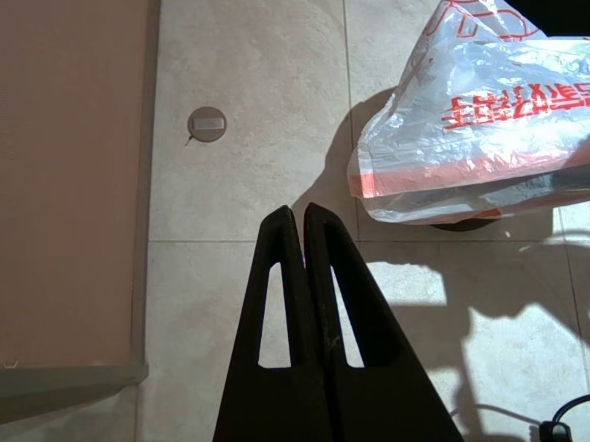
Find the real distance, not the image one, between point column 228, row 85 and point column 262, row 183. Measure in cm. -> roughly 18.4cm
Find the distance between point column 138, row 244 and the camera. Measure in cm. -> roughly 63.2cm
How far is point column 448, row 236 to point column 138, row 244 in cm? -> roughly 45.1cm
depth from camera for point column 448, row 236
Measure in cm. -> roughly 74.2cm
How far into the scene is point column 230, row 66, counting from the camera in cm? -> roughly 80.8cm
Depth to point column 208, row 215, please. Measure in cm. -> roughly 71.2cm
How far is point column 230, row 66 to point column 208, row 215 in cm? -> roughly 26.7cm
Estimate how far from the lens point column 187, row 99 is. Measure in cm. -> roughly 77.6cm
